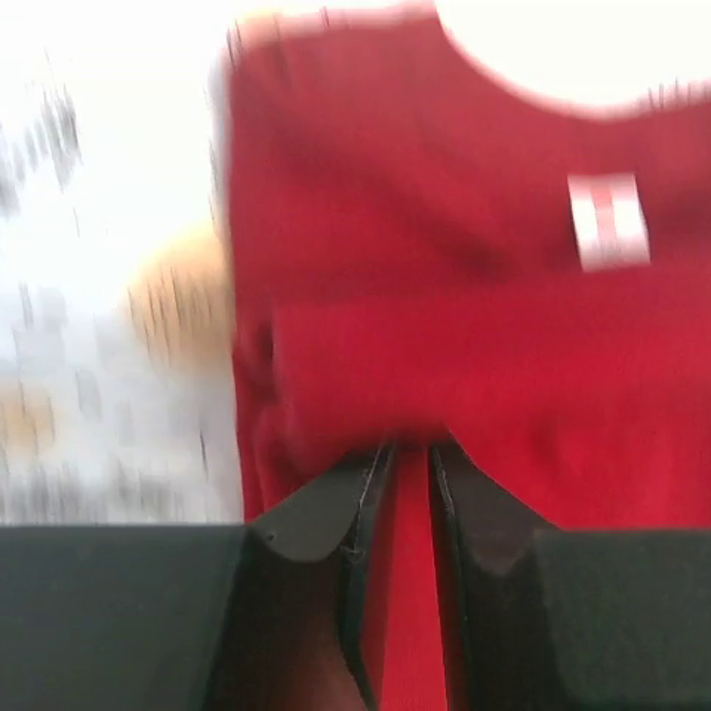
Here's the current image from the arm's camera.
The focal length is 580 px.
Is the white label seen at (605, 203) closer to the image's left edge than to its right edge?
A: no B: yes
A
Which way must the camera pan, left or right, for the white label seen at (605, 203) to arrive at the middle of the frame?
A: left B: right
B
